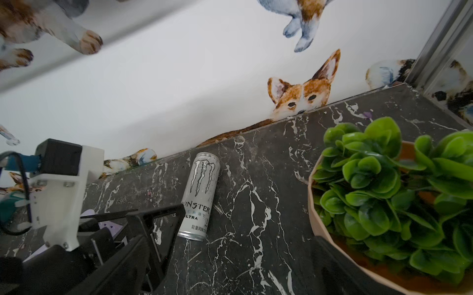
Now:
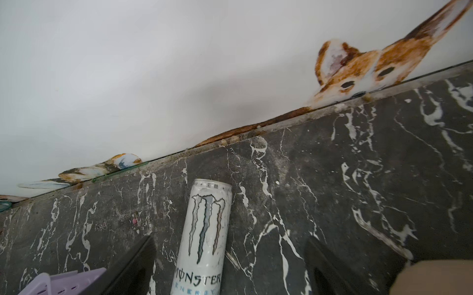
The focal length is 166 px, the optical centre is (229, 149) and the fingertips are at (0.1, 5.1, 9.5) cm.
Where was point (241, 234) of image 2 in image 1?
[225, 193]
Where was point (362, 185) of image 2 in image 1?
[299, 158]
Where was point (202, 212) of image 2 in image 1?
[200, 168]
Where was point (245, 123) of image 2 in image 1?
[231, 129]
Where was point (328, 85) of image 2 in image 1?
[279, 104]
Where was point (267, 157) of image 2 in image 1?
[244, 147]
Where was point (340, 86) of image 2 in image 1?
[287, 105]
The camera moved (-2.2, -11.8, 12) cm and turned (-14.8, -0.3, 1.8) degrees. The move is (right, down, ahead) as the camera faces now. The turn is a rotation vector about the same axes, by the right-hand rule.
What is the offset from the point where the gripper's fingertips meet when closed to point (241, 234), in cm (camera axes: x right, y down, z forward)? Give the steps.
Same point in image 1: (225, 193)
Lens distortion: small
Corrected for the turn = (225, 193) rotated by (14.8, 0.3, -1.8) degrees = (227, 149)
Parallax in y = 149 - 234 = -85 px
Pixels from centre = 149 - 149 = 0 px
Depth = (focal length * move down - pixels from centre * move ahead) / parallax = (166 * (-11.8) - 0 * 12) / (-85) = (-1958.8 - 0) / (-85) = -1958.8 / (-85) = 23.0 cm
Right of the camera: about 1.6 cm
Down from the camera: about 11.0 cm
Offset = (right, down, depth) - fingertips = (1.6, 11.0, 23.0) - (0.1, 5.1, 9.5) = (1.5, 5.9, 13.5) cm
If I closed now, would that point be between the fingertips? no
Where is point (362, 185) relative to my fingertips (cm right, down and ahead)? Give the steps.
Same point in image 1: (299, 158)
Lens distortion: small
Corrected for the turn = (299, 158) rotated by (14.8, 0.3, -1.8) degrees = (301, 112)
Parallax in y = 112 - 185 = -73 px
Pixels from centre = 112 - 149 = -37 px
Depth = (focal length * move down - pixels from centre * move ahead) / parallax = (166 * (-11.8) - (-37) * 12) / (-73) = (-1958.8 - (-444)) / (-73) = -1514.8 / (-73) = 20.8 cm
Right of the camera: about 16.7 cm
Down from the camera: about 4.3 cm
Offset = (right, down, depth) - fingertips = (16.7, 4.3, 20.8) - (0.1, 5.1, 9.5) = (16.6, -0.8, 11.3) cm
If I closed now, would that point be between the fingertips? no
